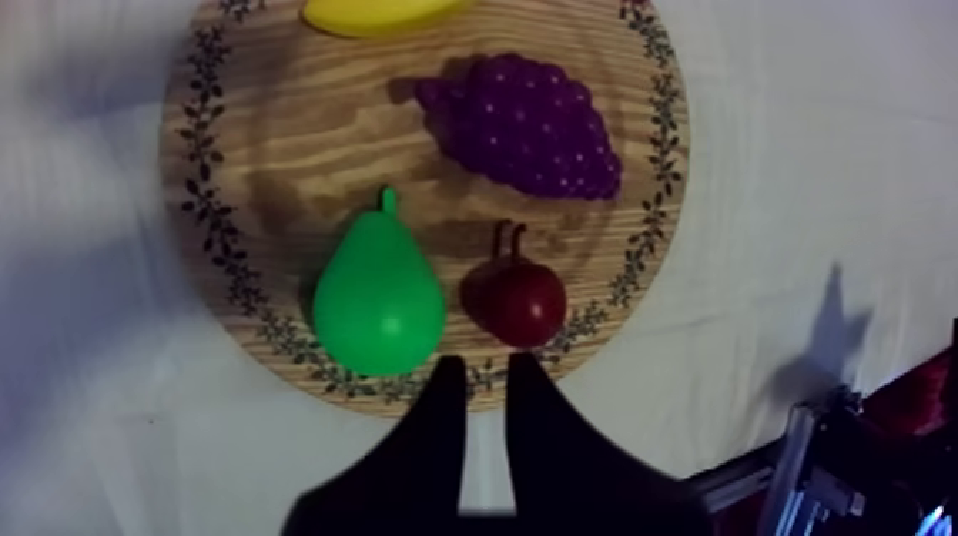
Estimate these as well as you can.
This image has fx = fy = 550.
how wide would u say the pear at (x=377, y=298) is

A gripper closing on the pear at (x=377, y=298) needs an opening of about 67 millimeters.

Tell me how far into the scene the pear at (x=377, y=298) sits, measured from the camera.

From the viewpoint of this photo, the pear at (x=377, y=298) is 276 millimeters away.

